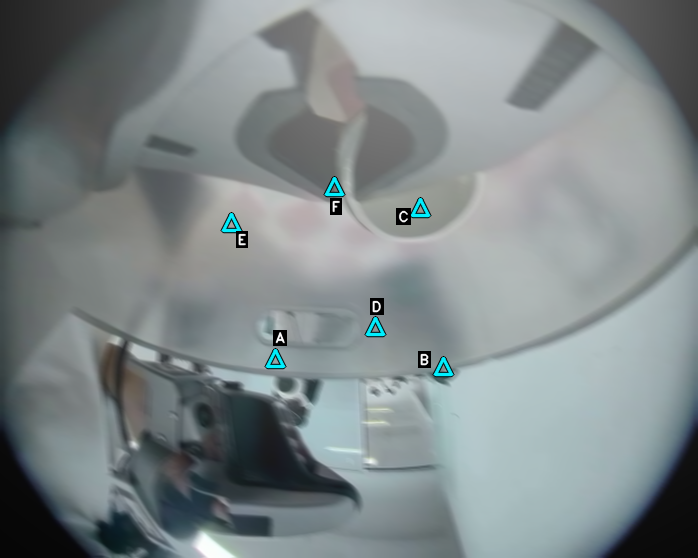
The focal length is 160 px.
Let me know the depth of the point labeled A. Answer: 0.111m
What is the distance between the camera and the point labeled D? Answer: 0.132m
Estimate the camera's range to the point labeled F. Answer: 0.095m
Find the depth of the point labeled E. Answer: 0.170m
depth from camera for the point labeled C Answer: 0.130m
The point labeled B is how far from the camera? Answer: 0.117m
